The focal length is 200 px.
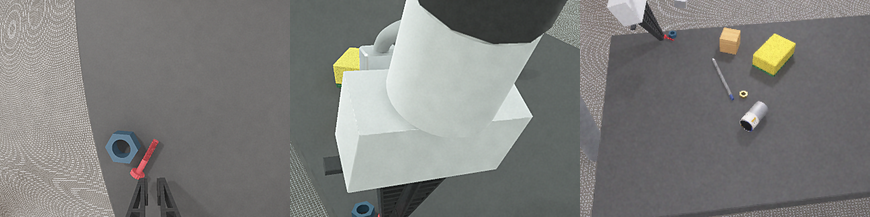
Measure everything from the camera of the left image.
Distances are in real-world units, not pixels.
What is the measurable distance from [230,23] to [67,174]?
92.5 centimetres

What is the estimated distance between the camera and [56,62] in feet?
2.649

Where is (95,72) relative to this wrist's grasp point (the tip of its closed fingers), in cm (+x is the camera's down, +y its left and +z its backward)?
(-7.4, 3.9, -0.8)

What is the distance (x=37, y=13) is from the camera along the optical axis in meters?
0.804

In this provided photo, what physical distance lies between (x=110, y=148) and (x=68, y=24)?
82.0 cm

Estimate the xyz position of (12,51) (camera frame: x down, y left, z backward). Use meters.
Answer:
(-0.289, 0.685, -0.851)

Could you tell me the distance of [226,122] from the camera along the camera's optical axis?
123 millimetres

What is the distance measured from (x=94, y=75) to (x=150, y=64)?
0.039m

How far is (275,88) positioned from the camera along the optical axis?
11.4 centimetres

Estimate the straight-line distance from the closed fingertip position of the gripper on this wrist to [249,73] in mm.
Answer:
97

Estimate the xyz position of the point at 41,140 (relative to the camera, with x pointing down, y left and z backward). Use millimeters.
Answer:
(149, 491, -863)

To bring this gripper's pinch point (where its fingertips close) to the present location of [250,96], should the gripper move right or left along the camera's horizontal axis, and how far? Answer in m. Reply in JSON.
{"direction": "right", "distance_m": 0.064}

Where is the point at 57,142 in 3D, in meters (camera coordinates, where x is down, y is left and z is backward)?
(0.154, 0.401, -0.848)

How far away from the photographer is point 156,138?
0.433 feet

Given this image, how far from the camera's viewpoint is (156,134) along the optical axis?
132 mm

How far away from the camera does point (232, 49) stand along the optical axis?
0.384 ft

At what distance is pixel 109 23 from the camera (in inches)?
5.10

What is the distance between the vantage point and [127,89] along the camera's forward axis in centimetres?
13.2

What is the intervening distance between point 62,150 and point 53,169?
12.3cm

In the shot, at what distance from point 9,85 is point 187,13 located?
105.0 centimetres

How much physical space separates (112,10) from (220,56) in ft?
0.263
